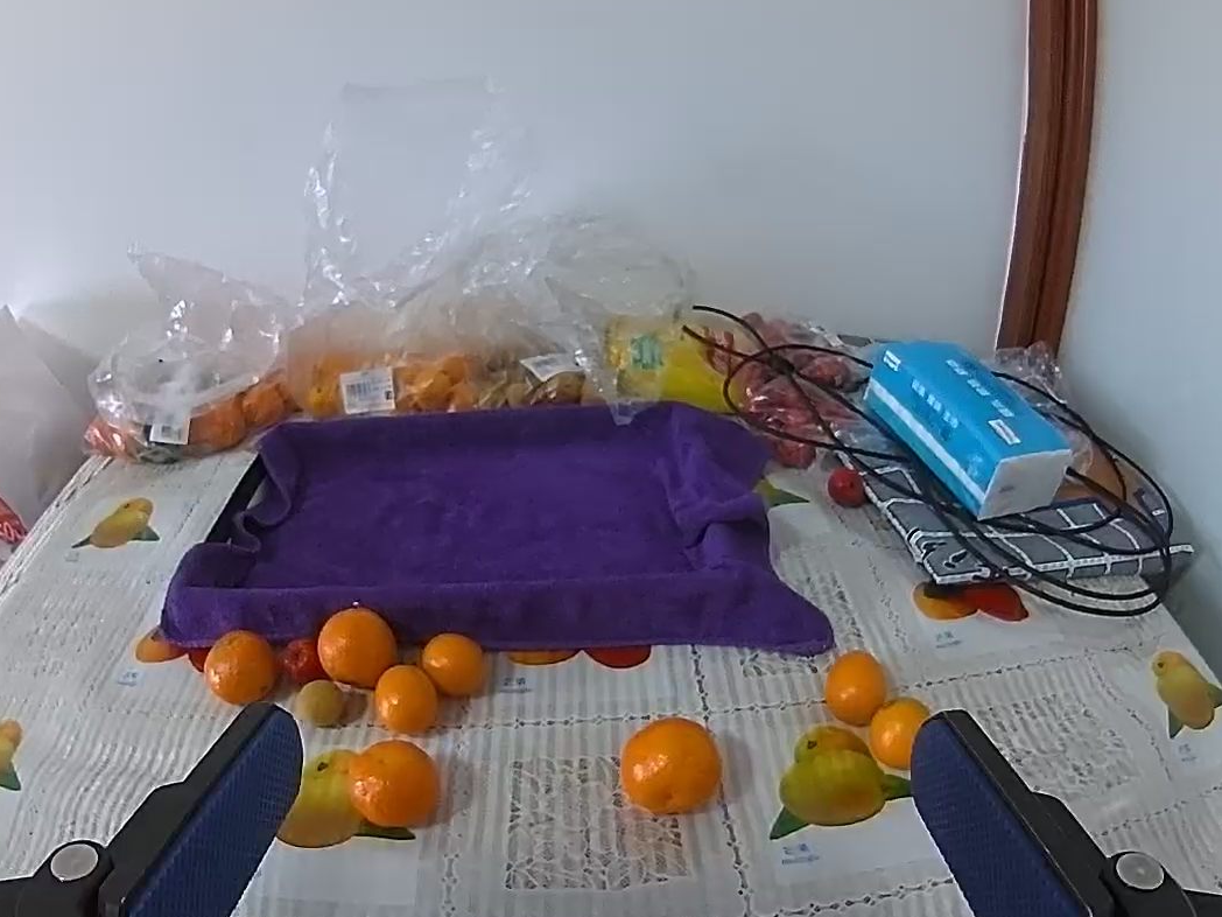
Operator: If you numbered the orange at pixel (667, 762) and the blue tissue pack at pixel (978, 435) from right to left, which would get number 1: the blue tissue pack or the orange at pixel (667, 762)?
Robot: The blue tissue pack
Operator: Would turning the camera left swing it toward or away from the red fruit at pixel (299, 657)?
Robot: Toward
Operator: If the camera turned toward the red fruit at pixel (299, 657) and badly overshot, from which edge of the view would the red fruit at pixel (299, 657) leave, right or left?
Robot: Right
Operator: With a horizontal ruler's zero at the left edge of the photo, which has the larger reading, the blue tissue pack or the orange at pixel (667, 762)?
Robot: The blue tissue pack
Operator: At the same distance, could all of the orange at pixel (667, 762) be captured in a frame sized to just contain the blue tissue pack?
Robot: Yes
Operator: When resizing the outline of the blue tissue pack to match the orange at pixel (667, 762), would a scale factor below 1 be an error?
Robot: No
